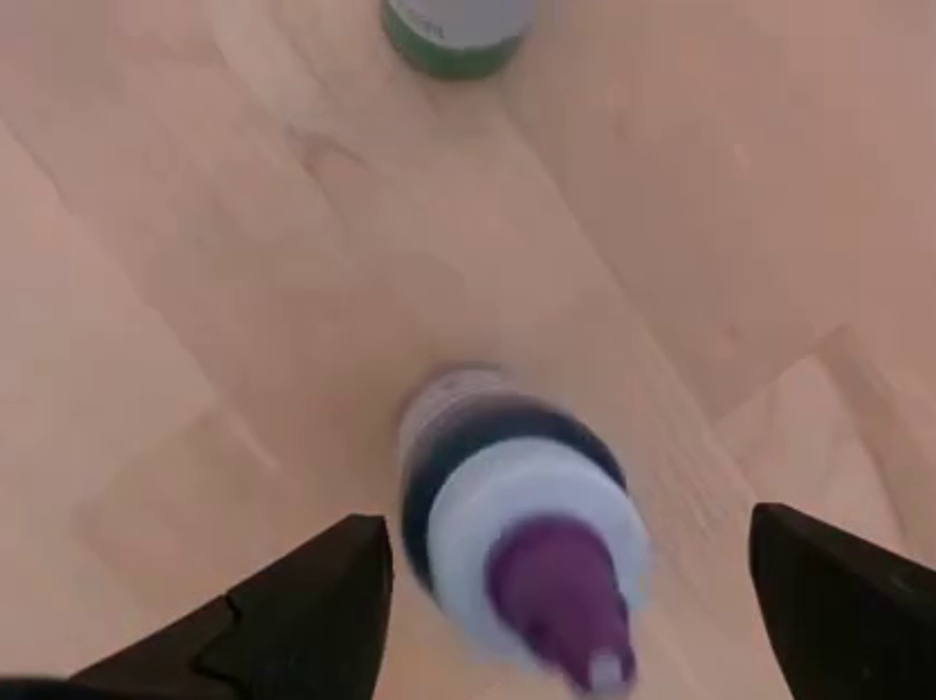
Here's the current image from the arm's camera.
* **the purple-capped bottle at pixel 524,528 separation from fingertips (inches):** 0.6
